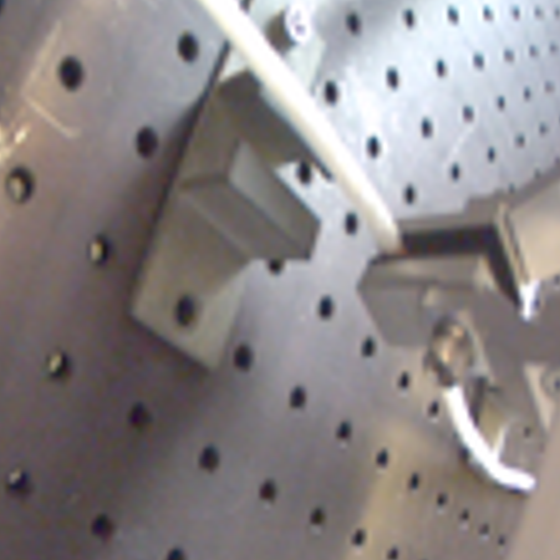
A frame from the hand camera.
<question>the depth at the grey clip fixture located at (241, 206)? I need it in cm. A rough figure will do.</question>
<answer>Roughly 13 centimetres from the viewpoint.</answer>
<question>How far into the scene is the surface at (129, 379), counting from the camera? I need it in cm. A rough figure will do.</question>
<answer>I'd say 14 centimetres.</answer>
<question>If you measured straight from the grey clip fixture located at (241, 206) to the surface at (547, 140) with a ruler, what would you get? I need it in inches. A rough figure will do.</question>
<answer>I'd say 9 inches.</answer>
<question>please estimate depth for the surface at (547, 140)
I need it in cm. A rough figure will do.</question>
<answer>Roughly 29 centimetres from the viewpoint.</answer>
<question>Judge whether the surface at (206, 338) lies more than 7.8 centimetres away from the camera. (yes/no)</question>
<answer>Yes</answer>
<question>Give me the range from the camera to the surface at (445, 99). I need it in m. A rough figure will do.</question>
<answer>I'd say 0.22 metres.</answer>
